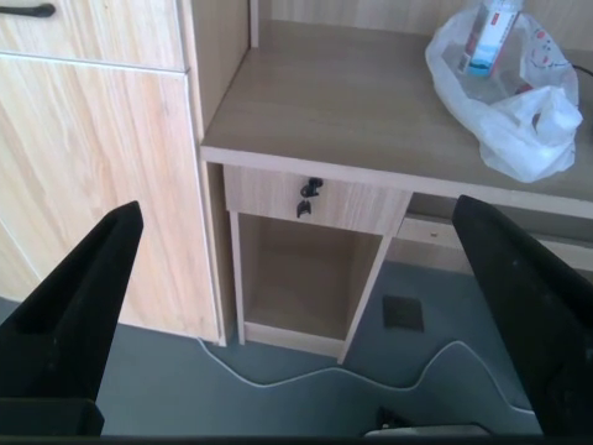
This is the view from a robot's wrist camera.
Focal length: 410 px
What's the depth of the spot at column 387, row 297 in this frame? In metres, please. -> 1.087 m, roughly.
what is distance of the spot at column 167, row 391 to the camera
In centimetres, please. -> The spot at column 167, row 391 sits about 88.8 cm away.
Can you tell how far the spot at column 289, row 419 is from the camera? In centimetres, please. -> The depth is 89.3 cm.
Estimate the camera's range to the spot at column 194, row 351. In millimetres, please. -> Roughly 949 mm from the viewpoint.
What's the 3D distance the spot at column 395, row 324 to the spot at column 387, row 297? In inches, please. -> It comes to 2.9 in.
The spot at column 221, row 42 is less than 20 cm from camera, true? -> No.
